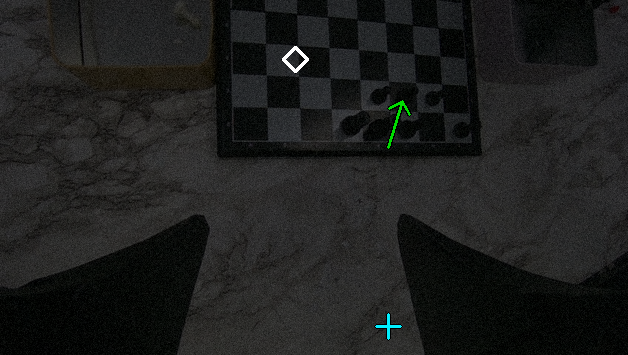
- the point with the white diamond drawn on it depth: 12.3 inches
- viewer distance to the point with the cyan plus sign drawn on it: 13.2 inches
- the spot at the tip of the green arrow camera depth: 13.1 inches
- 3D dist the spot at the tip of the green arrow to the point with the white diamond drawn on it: 4.6 inches
